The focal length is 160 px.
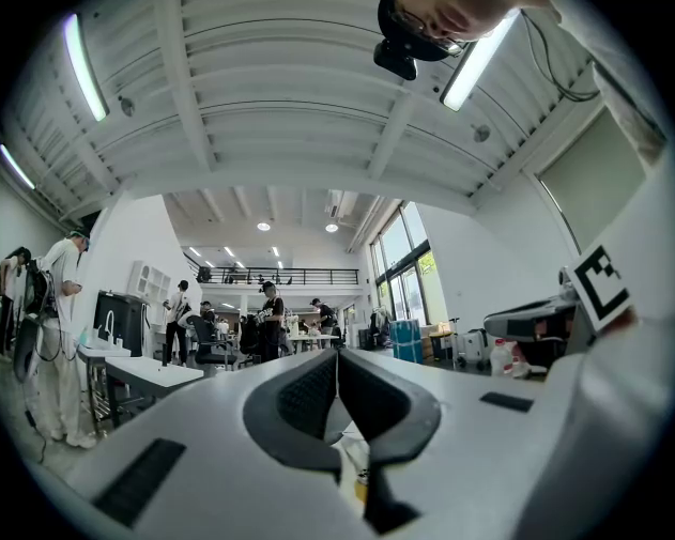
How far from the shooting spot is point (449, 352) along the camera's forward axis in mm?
2473

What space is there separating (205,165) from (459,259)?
413.3cm

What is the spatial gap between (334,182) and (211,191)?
5.649 meters

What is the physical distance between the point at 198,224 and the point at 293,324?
24.118ft

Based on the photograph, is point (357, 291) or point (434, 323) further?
point (357, 291)

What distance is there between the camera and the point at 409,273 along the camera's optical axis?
186.64 inches

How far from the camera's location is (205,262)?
6004mm

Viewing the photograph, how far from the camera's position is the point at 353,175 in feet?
5.710

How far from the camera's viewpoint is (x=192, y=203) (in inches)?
189.42

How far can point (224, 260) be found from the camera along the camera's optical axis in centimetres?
617.5

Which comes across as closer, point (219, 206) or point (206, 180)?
point (206, 180)

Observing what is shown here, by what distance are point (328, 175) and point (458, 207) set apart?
2.101 m

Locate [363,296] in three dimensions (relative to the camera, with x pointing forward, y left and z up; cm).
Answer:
(701.3, -113.1, -118.2)

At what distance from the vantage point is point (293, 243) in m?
6.682

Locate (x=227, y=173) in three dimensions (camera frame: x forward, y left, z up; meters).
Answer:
(1.435, 1.225, 1.075)

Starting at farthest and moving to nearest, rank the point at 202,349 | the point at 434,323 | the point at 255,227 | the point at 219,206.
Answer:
the point at 255,227 > the point at 219,206 > the point at 434,323 > the point at 202,349

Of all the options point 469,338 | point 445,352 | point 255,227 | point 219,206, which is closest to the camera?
point 469,338

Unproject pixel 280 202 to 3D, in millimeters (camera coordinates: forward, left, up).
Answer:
(5566, 2103, 2510)

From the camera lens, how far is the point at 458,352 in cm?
208.8

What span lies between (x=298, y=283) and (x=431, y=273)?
16.293 ft

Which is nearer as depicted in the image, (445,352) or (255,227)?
(445,352)

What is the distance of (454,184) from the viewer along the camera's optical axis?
6.634 ft

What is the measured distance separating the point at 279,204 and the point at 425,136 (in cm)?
542.7
